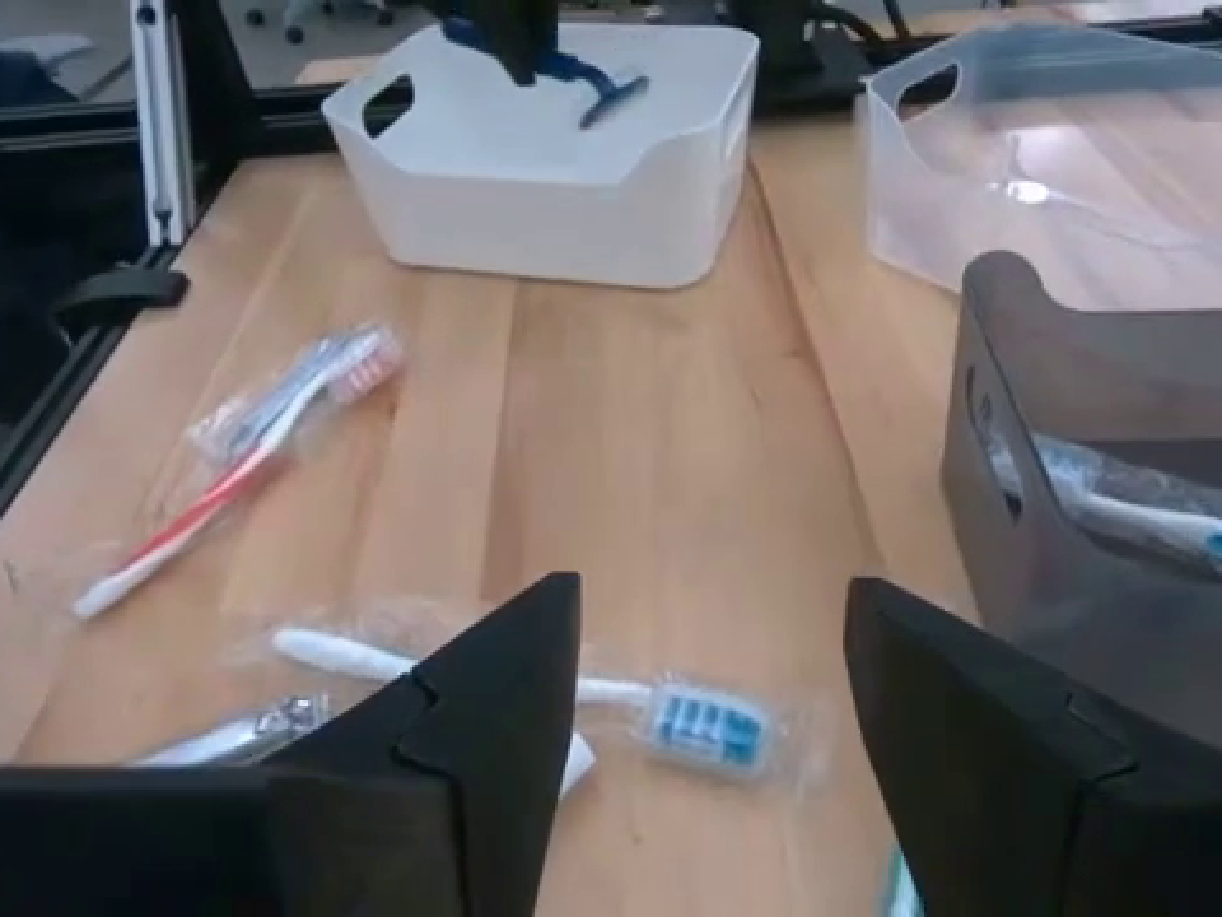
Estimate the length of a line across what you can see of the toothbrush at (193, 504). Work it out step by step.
Real span ≈ 15.9 cm
Opposite edges: (72, 608), (390, 337)
Apparent span = √((390 − 72)² + (608 − 337)²) = 418 px
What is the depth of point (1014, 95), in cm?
49.7
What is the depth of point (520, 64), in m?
0.383
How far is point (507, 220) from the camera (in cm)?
39.5
